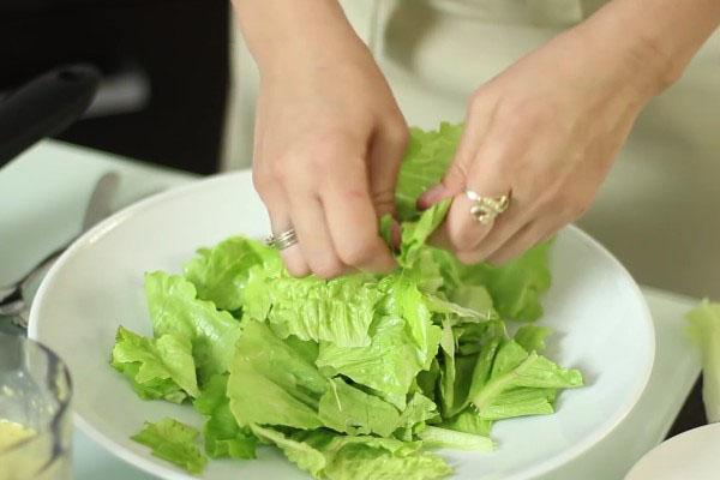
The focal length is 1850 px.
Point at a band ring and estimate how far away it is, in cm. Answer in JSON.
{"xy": [487, 207], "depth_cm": 91.5}
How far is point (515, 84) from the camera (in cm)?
92.7
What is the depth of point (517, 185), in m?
0.92
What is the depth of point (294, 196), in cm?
91.9
